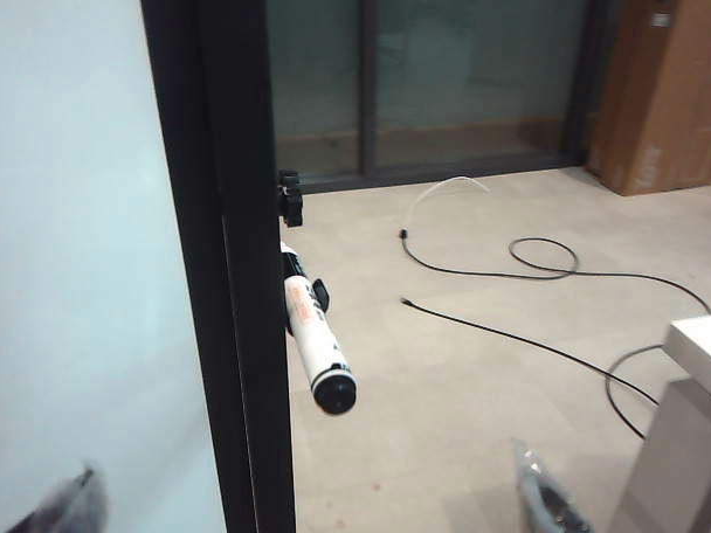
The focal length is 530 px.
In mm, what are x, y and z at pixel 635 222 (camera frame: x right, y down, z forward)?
(1155, -181, 2198)

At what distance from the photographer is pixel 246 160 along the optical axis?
0.181 m

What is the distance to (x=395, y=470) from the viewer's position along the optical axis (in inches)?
44.43

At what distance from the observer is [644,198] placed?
2415 mm

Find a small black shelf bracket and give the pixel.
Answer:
(318, 297)

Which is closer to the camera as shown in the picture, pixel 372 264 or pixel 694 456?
pixel 694 456

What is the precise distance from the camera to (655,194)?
245.5 cm

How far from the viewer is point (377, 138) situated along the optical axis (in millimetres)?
2275

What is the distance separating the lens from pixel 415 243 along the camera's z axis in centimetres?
198.9

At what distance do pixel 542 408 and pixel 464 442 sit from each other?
9.21 inches

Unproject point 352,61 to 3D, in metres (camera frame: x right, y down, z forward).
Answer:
(-0.011, -0.799, 2.079)

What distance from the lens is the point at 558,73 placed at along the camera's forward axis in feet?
7.822

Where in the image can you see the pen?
[311, 339]

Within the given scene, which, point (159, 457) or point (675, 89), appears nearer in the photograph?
point (159, 457)

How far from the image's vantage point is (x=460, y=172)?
97.62 inches

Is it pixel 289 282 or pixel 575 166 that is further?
pixel 575 166

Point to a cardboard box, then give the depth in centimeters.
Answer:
(662, 89), 215.0 centimeters

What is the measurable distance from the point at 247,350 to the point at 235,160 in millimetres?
82

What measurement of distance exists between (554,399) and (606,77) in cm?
170.7

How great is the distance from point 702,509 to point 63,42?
46.0 centimetres
